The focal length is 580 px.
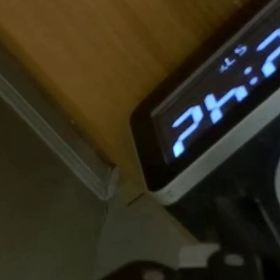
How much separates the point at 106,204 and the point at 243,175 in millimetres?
683

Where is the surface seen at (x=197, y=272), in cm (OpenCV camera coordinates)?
(1.3, 3.1, 13.2)

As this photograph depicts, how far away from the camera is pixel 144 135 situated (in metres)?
0.222

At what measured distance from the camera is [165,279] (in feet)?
0.387

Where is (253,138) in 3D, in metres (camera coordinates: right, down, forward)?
(0.035, 0.000, 0.179)

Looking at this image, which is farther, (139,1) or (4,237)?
(4,237)

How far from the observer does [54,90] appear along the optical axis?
0.244m

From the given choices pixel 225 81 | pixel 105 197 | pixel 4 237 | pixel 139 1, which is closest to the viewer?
pixel 225 81

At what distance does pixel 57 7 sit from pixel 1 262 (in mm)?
386

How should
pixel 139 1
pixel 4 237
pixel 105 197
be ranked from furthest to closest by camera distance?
1. pixel 105 197
2. pixel 4 237
3. pixel 139 1

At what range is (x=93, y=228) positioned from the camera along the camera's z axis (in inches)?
30.45

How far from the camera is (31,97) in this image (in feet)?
2.746

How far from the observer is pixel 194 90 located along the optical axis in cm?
21.8

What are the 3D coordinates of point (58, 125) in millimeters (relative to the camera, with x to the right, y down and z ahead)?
(-122, -21, 859)

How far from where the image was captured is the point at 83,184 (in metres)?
0.836

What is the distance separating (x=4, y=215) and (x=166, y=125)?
0.440 meters

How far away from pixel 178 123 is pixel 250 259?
89 mm

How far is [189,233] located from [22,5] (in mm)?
113

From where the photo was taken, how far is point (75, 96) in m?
0.244

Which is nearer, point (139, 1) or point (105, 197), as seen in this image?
point (139, 1)

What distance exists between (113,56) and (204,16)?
1.58 inches

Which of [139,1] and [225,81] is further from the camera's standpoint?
[139,1]

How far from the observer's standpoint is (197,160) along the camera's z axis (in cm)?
18.4
